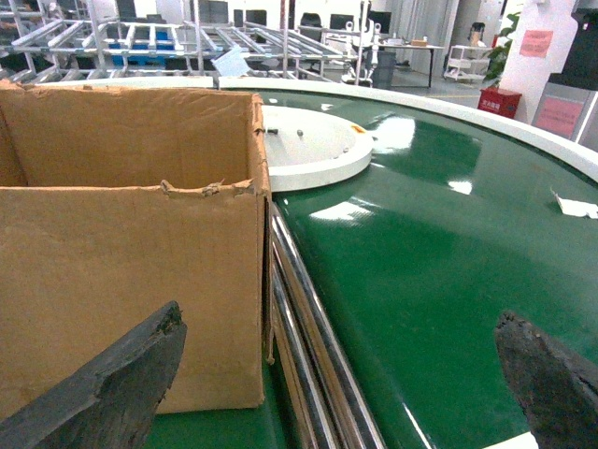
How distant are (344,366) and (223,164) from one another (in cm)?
30.9

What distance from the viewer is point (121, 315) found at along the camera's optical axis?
239mm

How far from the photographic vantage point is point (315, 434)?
0.303m

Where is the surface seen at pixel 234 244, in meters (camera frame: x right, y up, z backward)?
(-0.041, -0.007, -0.224)

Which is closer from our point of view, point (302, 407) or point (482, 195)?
point (302, 407)

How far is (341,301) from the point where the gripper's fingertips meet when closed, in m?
0.346

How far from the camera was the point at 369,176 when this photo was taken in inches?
31.12

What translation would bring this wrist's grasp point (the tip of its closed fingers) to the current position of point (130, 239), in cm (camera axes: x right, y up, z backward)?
(-10.7, 1.8, -11.1)

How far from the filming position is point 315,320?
419 millimetres

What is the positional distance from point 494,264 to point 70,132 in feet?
1.949

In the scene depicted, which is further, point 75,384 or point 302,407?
point 302,407

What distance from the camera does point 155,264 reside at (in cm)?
22.3

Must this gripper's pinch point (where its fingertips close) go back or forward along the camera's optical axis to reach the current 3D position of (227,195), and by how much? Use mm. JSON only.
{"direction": "forward", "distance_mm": 104}

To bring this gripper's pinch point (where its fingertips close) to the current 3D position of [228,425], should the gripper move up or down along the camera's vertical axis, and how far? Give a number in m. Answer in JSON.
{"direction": "down", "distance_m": 0.134}

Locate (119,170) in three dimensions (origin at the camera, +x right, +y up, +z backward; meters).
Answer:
(-0.248, 0.082, -0.503)

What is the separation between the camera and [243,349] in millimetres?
276

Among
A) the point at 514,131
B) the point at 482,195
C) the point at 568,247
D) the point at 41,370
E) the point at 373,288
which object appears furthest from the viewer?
the point at 514,131

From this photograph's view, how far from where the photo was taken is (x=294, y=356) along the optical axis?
0.375 meters

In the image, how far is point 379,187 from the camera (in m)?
0.743

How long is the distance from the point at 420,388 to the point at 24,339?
0.311m

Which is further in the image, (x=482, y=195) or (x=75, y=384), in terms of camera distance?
(x=482, y=195)

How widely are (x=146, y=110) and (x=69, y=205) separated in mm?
316

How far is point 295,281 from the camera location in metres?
0.477

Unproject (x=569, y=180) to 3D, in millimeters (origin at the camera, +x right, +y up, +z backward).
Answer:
(601, 118, -849)

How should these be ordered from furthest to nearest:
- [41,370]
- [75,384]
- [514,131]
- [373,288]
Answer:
[514,131]
[373,288]
[41,370]
[75,384]

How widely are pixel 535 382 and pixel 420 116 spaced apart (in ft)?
4.314

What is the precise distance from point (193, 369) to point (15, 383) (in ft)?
0.390
